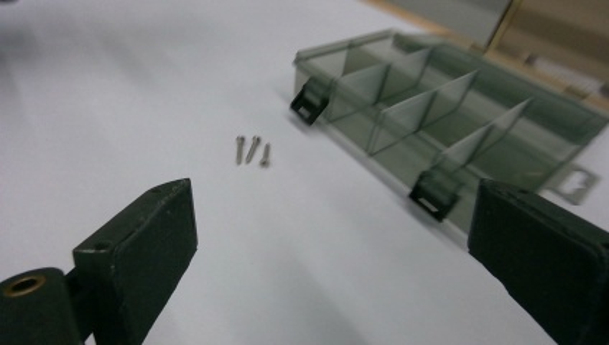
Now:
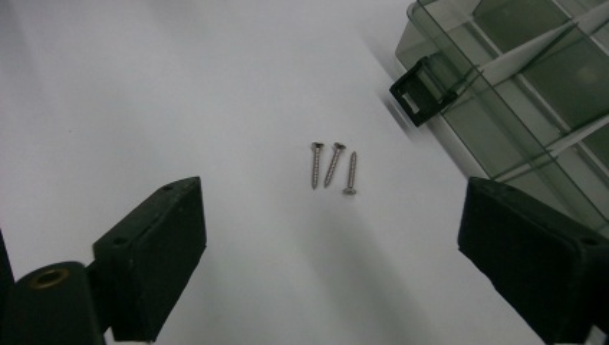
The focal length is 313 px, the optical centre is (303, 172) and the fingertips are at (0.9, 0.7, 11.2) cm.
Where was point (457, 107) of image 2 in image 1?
[342, 118]
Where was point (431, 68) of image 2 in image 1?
[311, 89]
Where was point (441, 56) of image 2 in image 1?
[313, 80]
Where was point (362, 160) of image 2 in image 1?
[273, 148]
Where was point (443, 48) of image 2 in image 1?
[314, 74]
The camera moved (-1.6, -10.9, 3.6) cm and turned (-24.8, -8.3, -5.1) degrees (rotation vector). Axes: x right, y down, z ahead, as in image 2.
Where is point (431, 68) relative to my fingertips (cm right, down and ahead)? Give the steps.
Match in image 1: (311, 89)
Lens distortion: small
Corrected for the turn = (311, 89) rotated by (24.8, 8.3, 5.1) degrees = (382, -87)
Shift in y = -87 - 68 = -155 px
Pixels from centre = -87 - 172 = -259 px
Depth = (focal length * move down - pixels from centre * move ahead) / shift = (313 * (-10.9) - (-259) * 3.6) / (-155) = (-3411.7 - (-932.4)) / (-155) = -2479.3 / (-155) = 16.0 cm
Right of the camera = (x - centre x) * depth / focal length = (431 - 303) * 16.0 / 313 = 6.5 cm
Down from the camera = (y - centre y) * depth / focal length = (68 - 172) * 16.0 / 313 = -5.3 cm
From the fingertips = (right, down, depth) - fingertips = (6.5, -5.3, 16.0) - (0.9, 0.7, 11.2) = (5.6, -6.0, 4.8) cm
Is that point where the fingertips would close? no
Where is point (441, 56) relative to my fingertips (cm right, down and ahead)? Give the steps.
Match in image 1: (313, 80)
Lens distortion: small
Corrected for the turn = (313, 80) rotated by (24.8, 8.3, 5.1) degrees = (387, -102)
Shift in y = -102 - 56 = -158 px
Pixels from centre = -102 - 172 = -274 px
Depth = (focal length * move down - pixels from centre * move ahead) / shift = (313 * (-10.9) - (-274) * 3.6) / (-158) = (-3411.7 - (-986.4)) / (-158) = -2425.3 / (-158) = 15.4 cm
Right of the camera = (x - centre x) * depth / focal length = (441 - 303) * 15.4 / 313 = 6.8 cm
Down from the camera = (y - centre y) * depth / focal length = (56 - 172) * 15.4 / 313 = -5.7 cm
From the fingertips = (right, down, depth) - fingertips = (6.8, -5.7, 15.4) - (0.9, 0.7, 11.2) = (5.9, -6.4, 4.2) cm
Is that point where the fingertips would close? no
